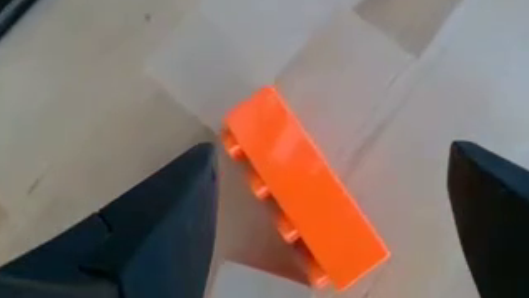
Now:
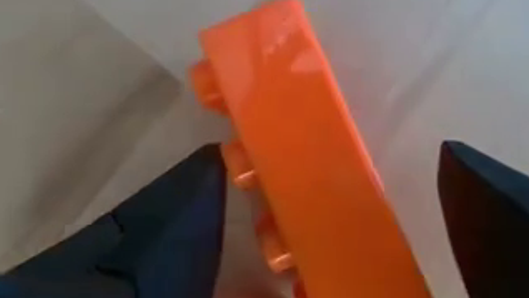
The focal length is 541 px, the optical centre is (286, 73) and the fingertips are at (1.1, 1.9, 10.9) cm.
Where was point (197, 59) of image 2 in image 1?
[224, 127]
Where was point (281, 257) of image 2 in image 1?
[292, 233]
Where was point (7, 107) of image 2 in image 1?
[107, 155]
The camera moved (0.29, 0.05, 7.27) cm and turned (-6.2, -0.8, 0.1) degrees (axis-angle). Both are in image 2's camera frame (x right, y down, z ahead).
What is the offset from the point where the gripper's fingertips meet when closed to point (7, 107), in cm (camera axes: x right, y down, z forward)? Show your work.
In image 1: (107, 155)
Lens distortion: small
With the camera's turn undone = (107, 155) rotated by (6.2, 0.8, -0.1) degrees = (117, 96)
Disparity in x = 117 − 7 = 110 px
Pixels from centre = 117 − 286 = -169 px
Depth = (focal length × move right − pixels from centre × move ahead) ÷ disparity = (541 × 0.29 − (-169) × 7.27) ÷ 110 = (156.89 − (-1228.63)) ÷ 110 = 1385.52 ÷ 110 = 12.6 cm
Right of the camera = (x − centre x) × depth ÷ focal length = (7 − 286) × 12.6 ÷ 541 = -6.5 cm
Down from the camera = (y − centre y) × depth ÷ focal length = (107 − 73) × 12.6 ÷ 541 = 0.8 cm
From the fingertips = (right, down, depth) − fingertips = (-6.5, 0.8, 12.6) − (1.1, 1.9, 10.9) = (-7.6, -1.1, 1.7) cm
If I closed now, would that point be between the fingertips? no
